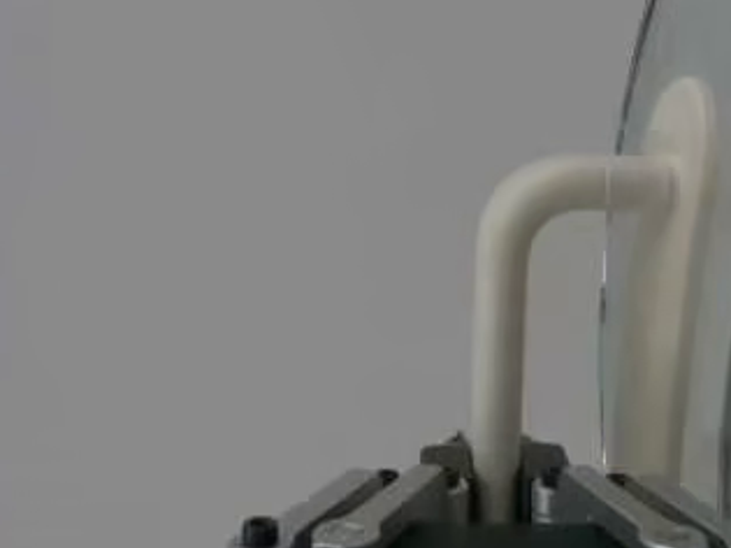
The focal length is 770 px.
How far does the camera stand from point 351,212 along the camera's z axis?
1.670 ft

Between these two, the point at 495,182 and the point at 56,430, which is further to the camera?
the point at 56,430

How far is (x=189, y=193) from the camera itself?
520mm

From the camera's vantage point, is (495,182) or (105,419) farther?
(105,419)

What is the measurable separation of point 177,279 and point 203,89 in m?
0.13

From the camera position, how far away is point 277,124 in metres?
0.51

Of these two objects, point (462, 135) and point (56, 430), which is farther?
point (56, 430)

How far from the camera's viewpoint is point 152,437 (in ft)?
1.79

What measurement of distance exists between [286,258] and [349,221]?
4.9 centimetres

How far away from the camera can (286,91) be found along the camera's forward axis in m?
0.51

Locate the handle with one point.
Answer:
(511, 289)

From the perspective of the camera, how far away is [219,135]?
513mm

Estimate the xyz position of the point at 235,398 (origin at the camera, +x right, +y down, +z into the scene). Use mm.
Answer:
(-86, 84, 533)

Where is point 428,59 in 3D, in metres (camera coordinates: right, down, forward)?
(0.041, -0.138, 0.490)

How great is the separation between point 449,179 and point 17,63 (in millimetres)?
291

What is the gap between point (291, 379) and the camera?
0.53 meters

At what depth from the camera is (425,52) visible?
19.27 inches

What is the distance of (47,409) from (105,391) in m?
0.04
